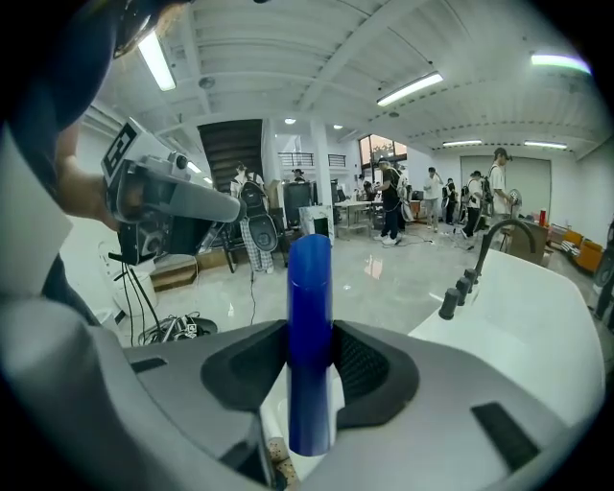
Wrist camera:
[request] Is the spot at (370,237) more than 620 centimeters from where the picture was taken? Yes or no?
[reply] No.
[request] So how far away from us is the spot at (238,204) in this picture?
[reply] About 12.8 centimeters.
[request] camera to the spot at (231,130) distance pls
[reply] About 243.4 centimeters.
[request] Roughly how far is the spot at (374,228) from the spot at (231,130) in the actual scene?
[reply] About 438.0 centimeters.
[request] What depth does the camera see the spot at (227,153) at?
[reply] About 290.7 centimeters.
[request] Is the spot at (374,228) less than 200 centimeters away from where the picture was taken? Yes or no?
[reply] No.
